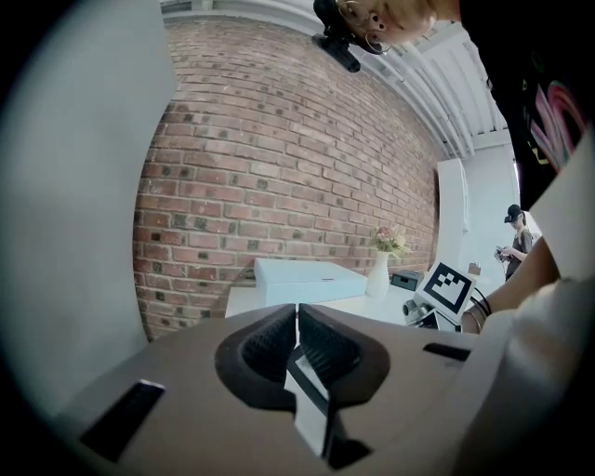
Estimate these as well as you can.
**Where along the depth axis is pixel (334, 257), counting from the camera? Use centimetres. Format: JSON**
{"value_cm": 68.4}

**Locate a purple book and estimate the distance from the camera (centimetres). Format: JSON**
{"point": null, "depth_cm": null}

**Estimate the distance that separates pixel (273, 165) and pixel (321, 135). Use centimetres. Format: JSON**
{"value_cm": 31.2}

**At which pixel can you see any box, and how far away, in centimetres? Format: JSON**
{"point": [308, 278], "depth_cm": 36.4}

